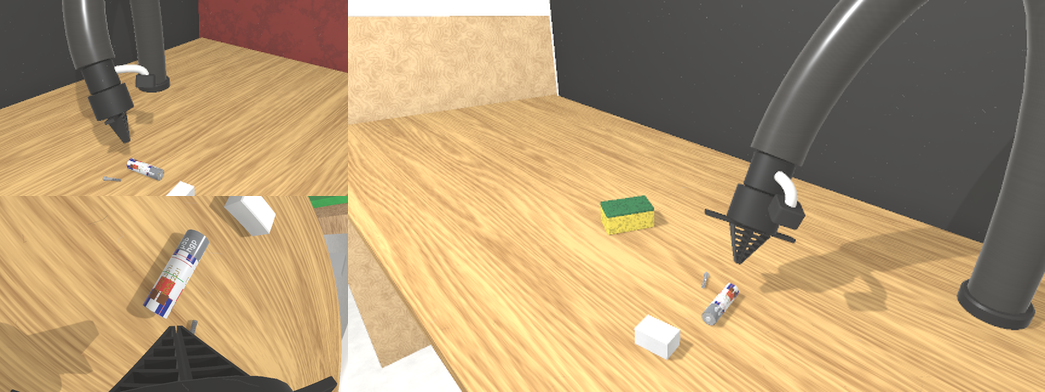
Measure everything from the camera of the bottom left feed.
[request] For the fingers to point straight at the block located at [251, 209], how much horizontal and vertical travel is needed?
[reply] 3.0 in right and 2.6 in up.
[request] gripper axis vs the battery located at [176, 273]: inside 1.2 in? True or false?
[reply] true
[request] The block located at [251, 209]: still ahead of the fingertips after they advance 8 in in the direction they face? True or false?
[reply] false
